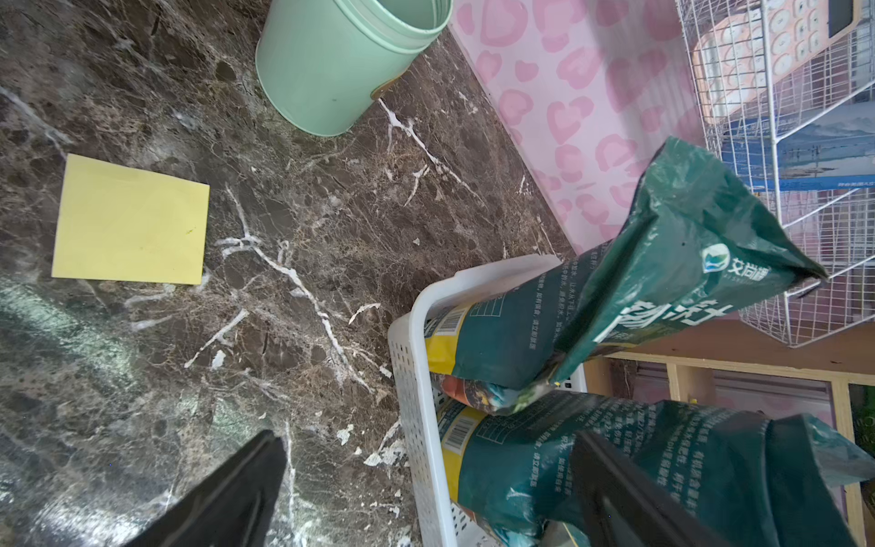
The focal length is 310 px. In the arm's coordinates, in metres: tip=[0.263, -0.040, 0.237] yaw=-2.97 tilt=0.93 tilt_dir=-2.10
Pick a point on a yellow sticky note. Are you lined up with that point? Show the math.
Yellow sticky note: at (132, 217)
Going straight down, the gripper lands at: (255, 375)
Offset right in the picture: about -0.092 m
Offset up in the picture: about 0.110 m
Picture right, in the arm's axes = (cos(yaw), sin(yaw)) = (cos(-2.97), sin(-2.97)) = (-0.985, -0.171)
Picture up, in the arm's axes = (-sin(yaw), cos(yaw)) = (0.171, -0.985)
Move = offset right * picture right + offset up * picture up = -0.092 * (-0.985, -0.171) + 0.110 * (0.171, -0.985) = (0.109, -0.093) m
Target = tip + move = (0.263, -0.040) + (0.109, -0.093) = (0.372, -0.133) m
Distance to move = sqrt(0.109^2 + (-0.093)^2) = 0.143 m
Lined up (within 0.02 m)? 0.143 >= 0.02, so no
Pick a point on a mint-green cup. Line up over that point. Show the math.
Mint-green cup: at (335, 50)
Going straight down, the gripper lands at: (255, 375)
Offset right in the picture: about 0.006 m
Offset up in the picture: about 0.220 m
Picture right, in the arm's axes = (cos(yaw), sin(yaw)) = (cos(-2.97), sin(-2.97)) = (-0.985, -0.171)
Picture up, in the arm's axes = (-sin(yaw), cos(yaw)) = (0.171, -0.985)
Move = offset right * picture right + offset up * picture up = 0.006 * (-0.985, -0.171) + 0.220 * (0.171, -0.985) = (0.032, -0.218) m
Target = tip + move = (0.263, -0.040) + (0.032, -0.218) = (0.295, -0.258) m
Distance to move = sqrt(0.032^2 + (-0.218)^2) = 0.220 m
Lined up already (within 0.02 m)? 0.220 >= 0.02, so no
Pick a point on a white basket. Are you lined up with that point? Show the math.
White basket: at (448, 528)
Going straight down, the gripper lands at: (255, 375)
Offset right in the picture: about 0.123 m
Offset up in the picture: about -0.110 m
Picture right, in the arm's axes = (cos(yaw), sin(yaw)) = (cos(-2.97), sin(-2.97)) = (-0.985, -0.171)
Picture up, in the arm's axes = (-sin(yaw), cos(yaw)) = (0.171, -0.985)
Move = offset right * picture right + offset up * picture up = 0.123 * (-0.985, -0.171) + (-0.110) * (0.171, -0.985) = (-0.140, 0.087) m
Target = tip + move = (0.263, -0.040) + (-0.140, 0.087) = (0.123, 0.047) m
Distance to move = sqrt((-0.140)^2 + 0.087^2) = 0.165 m
Lined up (within 0.02 m)? 0.165 >= 0.02, so no
